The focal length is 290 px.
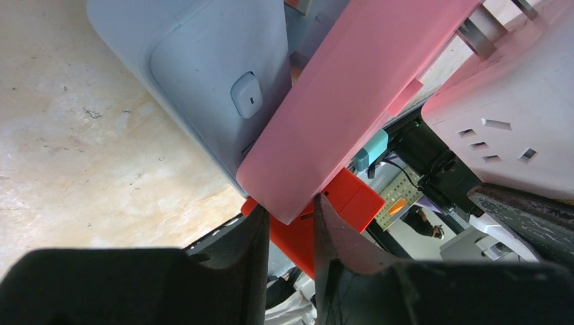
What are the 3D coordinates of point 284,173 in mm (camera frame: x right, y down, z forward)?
(-3, 4, 109)

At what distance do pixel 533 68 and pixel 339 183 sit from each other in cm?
9.8

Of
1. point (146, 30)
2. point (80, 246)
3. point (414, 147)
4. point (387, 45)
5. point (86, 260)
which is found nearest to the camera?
point (86, 260)

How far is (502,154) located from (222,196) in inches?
7.24

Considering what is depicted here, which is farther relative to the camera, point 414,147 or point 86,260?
point 414,147

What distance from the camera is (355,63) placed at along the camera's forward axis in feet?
0.291

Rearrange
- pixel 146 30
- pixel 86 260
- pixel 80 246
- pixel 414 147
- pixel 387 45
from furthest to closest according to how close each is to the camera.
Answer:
pixel 414 147 > pixel 80 246 > pixel 387 45 > pixel 146 30 > pixel 86 260

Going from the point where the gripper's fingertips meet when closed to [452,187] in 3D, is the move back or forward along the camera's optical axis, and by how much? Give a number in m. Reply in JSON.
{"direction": "forward", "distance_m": 0.210}

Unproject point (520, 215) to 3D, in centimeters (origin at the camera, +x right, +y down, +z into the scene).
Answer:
(8.1, 1.9, 10.3)

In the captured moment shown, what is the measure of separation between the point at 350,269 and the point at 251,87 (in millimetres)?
62

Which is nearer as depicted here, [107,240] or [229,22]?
[229,22]

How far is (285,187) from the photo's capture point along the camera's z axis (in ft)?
0.363

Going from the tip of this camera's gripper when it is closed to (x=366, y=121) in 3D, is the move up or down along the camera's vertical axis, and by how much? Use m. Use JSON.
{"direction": "up", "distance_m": 0.033}

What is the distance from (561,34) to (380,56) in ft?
0.135

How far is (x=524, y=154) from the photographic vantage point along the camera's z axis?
90 millimetres

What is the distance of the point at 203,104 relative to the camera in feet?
0.275

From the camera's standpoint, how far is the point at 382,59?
0.283 feet

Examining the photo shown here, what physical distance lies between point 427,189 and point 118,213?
35.6cm

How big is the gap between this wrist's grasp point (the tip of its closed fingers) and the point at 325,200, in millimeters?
21

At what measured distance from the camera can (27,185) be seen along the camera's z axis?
0.366ft

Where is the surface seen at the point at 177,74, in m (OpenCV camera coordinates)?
(-0.028, -0.022, 0.072)

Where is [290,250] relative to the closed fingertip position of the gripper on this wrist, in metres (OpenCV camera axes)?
(-0.001, 0.029, 0.010)

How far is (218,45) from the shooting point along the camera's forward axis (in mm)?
76

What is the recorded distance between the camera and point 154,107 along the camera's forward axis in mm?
123

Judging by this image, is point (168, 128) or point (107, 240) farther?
point (107, 240)

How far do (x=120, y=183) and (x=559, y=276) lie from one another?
6.30 inches

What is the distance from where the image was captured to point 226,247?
0.081 metres
